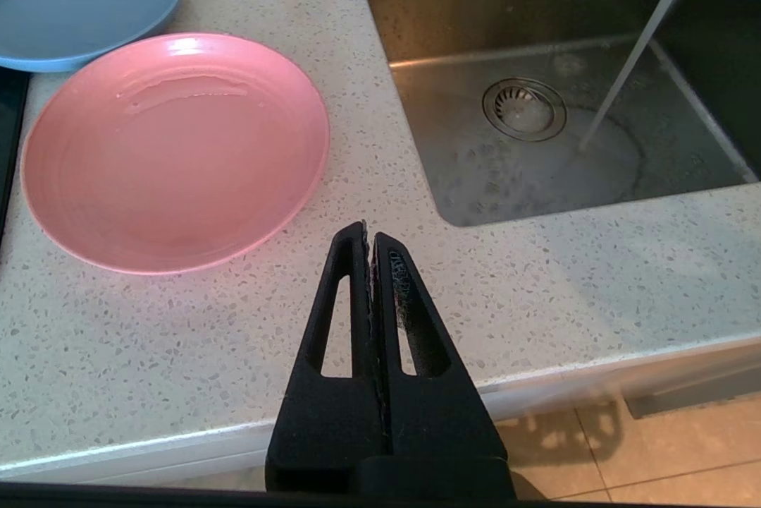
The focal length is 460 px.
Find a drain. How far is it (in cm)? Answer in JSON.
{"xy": [524, 108], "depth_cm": 64.7}
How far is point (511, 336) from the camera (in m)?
0.264
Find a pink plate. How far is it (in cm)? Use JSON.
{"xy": [173, 157], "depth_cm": 33.7}
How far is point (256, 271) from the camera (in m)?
0.286
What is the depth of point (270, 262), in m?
0.289
